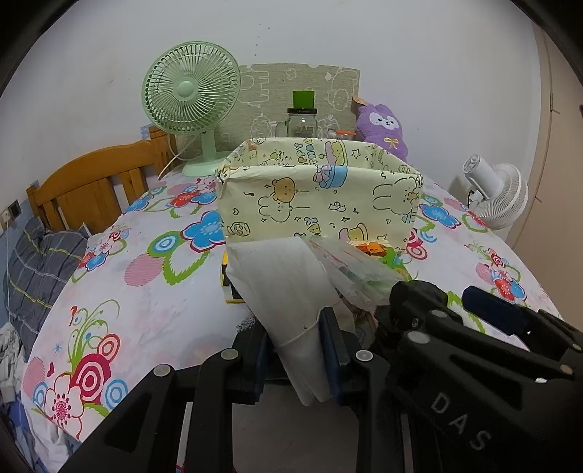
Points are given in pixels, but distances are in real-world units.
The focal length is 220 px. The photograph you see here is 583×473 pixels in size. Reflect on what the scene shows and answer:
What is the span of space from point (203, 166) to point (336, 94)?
43.1 centimetres

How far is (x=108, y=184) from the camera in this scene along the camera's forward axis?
576 mm

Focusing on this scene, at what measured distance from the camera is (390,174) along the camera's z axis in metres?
0.177

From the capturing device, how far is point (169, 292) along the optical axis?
196 millimetres

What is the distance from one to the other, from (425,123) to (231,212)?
0.755 m

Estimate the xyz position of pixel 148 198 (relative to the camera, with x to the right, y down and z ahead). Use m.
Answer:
(-0.304, -0.116, 0.386)

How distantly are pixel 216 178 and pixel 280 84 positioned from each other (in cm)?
53.1

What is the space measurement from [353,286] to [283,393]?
0.278ft

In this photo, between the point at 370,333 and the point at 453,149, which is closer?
the point at 370,333

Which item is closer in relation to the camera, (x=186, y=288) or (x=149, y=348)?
(x=149, y=348)

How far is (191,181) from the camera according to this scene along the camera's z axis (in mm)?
444

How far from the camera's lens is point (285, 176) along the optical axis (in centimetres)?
17.6

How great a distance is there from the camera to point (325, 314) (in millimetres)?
101

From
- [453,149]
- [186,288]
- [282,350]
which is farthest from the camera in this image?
[453,149]

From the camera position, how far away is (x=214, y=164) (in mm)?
478

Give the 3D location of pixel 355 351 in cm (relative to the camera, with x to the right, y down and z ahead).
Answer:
(2.3, 3.7, 7.8)

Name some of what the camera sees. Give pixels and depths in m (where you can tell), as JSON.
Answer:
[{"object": "wooden headboard", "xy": [91, 181]}, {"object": "yellow cartoon-print fabric basket", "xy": [321, 196], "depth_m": 0.192}, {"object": "crumpled clear plastic bag", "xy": [349, 269]}, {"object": "white foam sheet", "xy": [284, 276], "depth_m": 0.109}]

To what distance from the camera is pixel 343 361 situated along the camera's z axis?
71mm
